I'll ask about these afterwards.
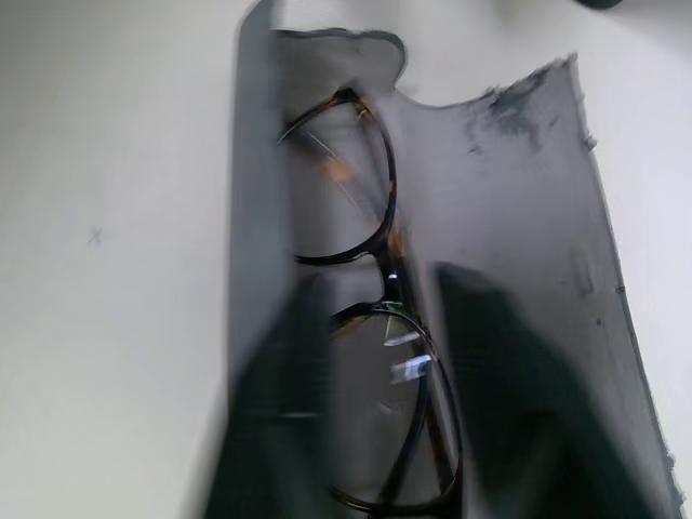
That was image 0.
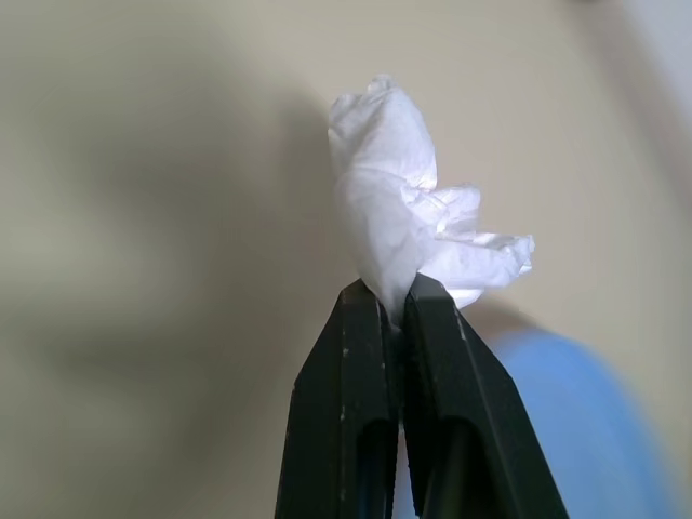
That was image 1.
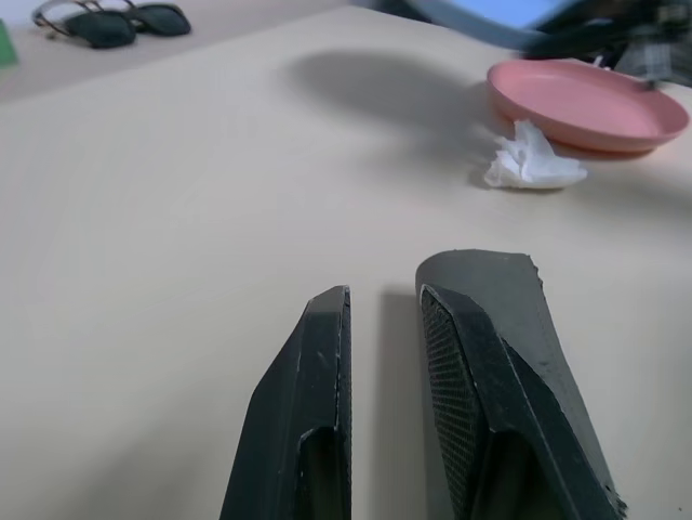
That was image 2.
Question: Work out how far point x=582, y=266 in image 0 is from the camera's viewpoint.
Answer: 15.3 centimetres.

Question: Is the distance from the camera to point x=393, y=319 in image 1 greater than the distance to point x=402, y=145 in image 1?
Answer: No.

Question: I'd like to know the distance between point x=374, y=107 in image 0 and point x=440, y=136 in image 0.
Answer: 2.8 centimetres.

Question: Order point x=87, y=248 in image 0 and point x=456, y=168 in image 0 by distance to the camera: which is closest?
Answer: Point x=87, y=248 in image 0.

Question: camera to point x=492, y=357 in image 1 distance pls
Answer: 6.8 centimetres.

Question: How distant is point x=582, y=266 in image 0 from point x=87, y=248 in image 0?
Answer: 16.4 centimetres.

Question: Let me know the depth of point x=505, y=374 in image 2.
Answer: 6.6 centimetres.

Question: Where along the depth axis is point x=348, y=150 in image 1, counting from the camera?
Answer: 10.1 centimetres.

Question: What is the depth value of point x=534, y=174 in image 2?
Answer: 30.2 centimetres.

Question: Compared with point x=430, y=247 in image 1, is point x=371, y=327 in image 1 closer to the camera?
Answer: Yes.

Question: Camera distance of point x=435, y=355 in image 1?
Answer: 6.5 centimetres.

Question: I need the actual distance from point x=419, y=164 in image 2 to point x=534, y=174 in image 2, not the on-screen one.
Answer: 8.2 centimetres.

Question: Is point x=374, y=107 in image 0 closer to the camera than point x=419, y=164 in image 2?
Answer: Yes.

